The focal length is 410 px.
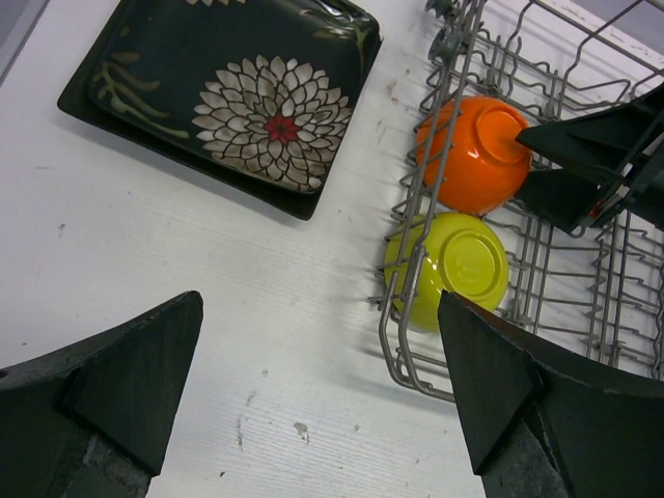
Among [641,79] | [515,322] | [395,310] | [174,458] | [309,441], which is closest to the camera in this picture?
[174,458]

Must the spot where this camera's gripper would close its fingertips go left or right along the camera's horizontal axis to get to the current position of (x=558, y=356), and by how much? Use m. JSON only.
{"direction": "right", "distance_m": 0.057}

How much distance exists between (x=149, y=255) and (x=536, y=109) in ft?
1.413

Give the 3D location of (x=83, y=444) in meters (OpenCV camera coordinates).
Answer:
(-0.052, 0.039, 0.082)

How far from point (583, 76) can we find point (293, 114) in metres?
0.373

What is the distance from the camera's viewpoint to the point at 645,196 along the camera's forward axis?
32.3 cm

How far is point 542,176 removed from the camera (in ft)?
1.328

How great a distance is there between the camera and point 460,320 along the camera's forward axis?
0.129 meters

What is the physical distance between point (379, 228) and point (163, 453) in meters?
0.288

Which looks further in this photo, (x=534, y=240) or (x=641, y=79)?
(x=641, y=79)

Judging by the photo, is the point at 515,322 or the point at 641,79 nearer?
the point at 515,322

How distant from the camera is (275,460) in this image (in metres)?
0.323

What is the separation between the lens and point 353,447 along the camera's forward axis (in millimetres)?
342

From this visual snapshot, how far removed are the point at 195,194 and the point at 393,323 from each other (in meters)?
0.205

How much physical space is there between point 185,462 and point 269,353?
101 millimetres

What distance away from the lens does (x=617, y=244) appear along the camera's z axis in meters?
0.460

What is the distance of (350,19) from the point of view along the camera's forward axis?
37.0 cm

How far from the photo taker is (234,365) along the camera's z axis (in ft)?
1.067

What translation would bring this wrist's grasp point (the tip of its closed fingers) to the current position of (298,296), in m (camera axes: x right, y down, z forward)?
(-0.027, 0.013, 0.200)

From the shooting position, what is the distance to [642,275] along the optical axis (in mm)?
463

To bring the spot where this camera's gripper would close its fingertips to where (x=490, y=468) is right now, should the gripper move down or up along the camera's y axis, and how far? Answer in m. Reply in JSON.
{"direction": "down", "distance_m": 0.028}

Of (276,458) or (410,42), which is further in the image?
(410,42)

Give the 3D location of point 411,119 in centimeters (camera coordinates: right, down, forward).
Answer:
(7.3, -13.4, 40.8)

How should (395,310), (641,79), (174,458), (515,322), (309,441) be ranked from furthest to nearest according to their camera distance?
(641,79) → (515,322) → (395,310) → (309,441) → (174,458)

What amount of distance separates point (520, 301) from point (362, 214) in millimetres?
183

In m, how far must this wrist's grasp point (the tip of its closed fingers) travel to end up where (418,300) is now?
0.195

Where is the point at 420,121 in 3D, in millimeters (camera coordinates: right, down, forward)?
(80, -128, 396)
